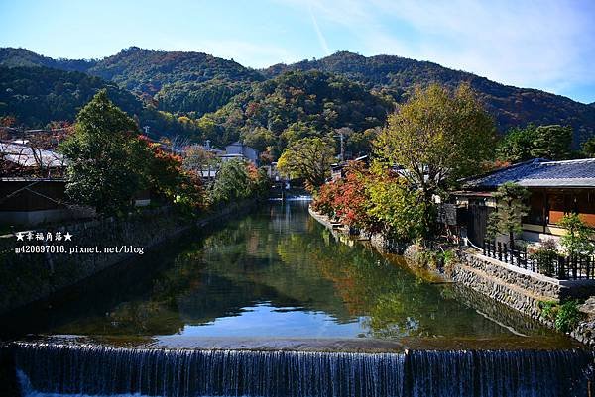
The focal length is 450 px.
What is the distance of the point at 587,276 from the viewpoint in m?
13.0

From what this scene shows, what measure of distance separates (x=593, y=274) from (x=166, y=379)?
1226 cm

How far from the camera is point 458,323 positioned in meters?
14.1

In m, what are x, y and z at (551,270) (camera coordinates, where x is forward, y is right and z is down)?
(13.45, 7.62, 2.17)

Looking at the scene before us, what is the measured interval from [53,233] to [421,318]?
14474mm

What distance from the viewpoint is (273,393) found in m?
10.8

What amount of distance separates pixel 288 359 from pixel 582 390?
6.90 metres

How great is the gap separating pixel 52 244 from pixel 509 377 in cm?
1641

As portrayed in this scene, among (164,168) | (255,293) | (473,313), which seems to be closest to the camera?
(473,313)

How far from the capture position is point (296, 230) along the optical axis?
3825 centimetres

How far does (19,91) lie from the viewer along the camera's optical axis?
202 feet

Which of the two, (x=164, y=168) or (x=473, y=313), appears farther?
(x=164, y=168)

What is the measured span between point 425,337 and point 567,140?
32.2 m

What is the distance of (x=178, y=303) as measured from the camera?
54.6 ft

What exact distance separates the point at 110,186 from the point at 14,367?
11369 mm

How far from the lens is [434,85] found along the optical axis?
962 inches

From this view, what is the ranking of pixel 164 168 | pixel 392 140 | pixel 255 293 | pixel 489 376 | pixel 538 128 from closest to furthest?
pixel 489 376
pixel 255 293
pixel 392 140
pixel 164 168
pixel 538 128

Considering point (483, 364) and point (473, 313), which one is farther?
point (473, 313)

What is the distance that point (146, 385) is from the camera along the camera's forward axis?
1105cm

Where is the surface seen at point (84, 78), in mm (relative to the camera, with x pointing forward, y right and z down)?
(72062, -34131, -19254)

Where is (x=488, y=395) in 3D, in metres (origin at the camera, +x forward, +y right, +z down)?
(10.56, 4.49, 4.64)

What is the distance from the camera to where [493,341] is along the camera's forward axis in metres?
11.7

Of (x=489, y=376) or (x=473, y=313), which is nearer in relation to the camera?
(x=489, y=376)
